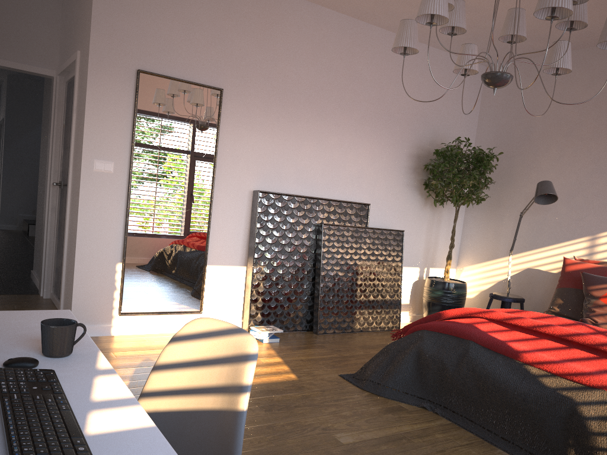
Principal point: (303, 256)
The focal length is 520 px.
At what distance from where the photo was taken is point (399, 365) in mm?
3395

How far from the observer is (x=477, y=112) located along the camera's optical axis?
19.4 ft

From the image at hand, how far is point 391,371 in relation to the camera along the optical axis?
11.2ft

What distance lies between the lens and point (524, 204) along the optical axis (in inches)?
213

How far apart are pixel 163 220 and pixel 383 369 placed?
2.04 meters

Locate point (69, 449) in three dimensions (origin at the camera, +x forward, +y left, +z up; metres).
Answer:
(0.82, 0.37, -0.30)

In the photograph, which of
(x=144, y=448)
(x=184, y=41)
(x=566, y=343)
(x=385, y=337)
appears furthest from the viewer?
(x=385, y=337)

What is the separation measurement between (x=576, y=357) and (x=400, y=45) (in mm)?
2005

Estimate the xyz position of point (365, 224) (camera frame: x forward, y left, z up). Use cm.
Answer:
(515, -61, 31)

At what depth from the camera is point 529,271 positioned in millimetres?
5329

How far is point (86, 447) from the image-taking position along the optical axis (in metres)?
0.85

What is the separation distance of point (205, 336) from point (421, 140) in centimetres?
467

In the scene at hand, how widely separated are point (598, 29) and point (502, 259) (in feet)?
7.54

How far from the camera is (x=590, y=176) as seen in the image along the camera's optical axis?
4.85 m

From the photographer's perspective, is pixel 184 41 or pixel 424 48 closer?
pixel 184 41

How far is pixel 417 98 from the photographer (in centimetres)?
539

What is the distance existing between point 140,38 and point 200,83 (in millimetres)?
534

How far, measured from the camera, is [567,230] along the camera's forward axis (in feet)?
16.4

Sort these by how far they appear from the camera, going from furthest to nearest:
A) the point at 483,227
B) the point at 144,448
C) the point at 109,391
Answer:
the point at 483,227 > the point at 109,391 > the point at 144,448

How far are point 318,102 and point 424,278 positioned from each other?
2305mm

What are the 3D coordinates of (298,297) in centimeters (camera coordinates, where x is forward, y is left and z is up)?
(479, 5, -38)

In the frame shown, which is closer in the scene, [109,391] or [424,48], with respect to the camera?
[109,391]

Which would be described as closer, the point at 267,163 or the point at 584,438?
the point at 584,438
